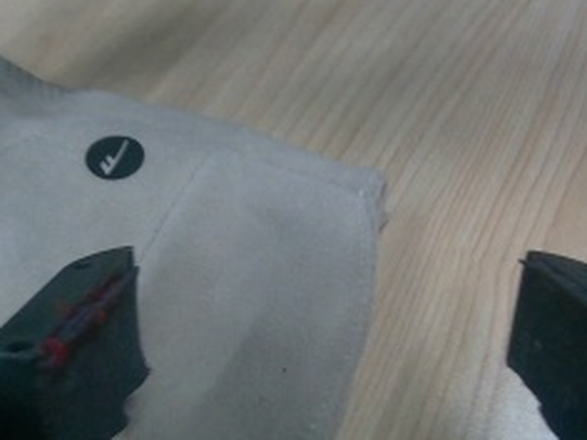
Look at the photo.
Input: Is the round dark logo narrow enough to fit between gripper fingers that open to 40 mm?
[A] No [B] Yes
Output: B
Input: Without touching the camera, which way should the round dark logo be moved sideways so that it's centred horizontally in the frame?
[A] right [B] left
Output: A
